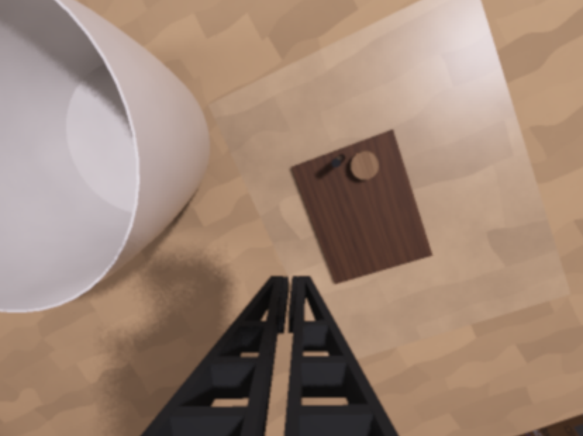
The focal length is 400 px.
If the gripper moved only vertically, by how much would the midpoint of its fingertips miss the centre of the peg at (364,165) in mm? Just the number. 21
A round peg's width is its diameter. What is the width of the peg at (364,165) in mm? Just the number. 28
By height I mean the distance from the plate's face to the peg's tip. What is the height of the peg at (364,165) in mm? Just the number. 22
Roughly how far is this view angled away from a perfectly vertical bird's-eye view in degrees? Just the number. 17
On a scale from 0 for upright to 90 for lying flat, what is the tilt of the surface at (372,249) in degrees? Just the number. 90
